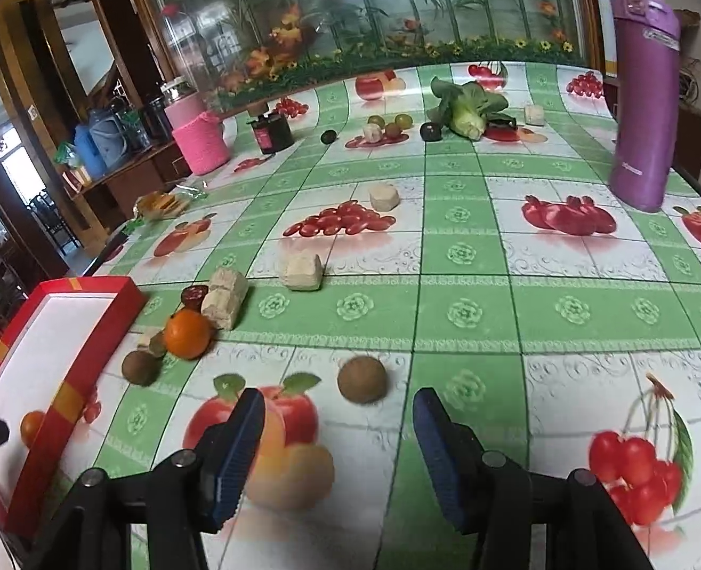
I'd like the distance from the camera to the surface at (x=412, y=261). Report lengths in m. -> The camera is 0.219 m from the surface at (x=412, y=261).
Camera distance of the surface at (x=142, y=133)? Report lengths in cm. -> Roughly 129.0 cm.
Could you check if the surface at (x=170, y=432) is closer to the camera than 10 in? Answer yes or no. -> yes
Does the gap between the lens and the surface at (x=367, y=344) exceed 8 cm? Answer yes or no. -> yes
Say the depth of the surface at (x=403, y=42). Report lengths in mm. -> Approximately 1019 mm.
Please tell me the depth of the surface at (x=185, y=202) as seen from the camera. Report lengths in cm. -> Looks like 41.8 cm.
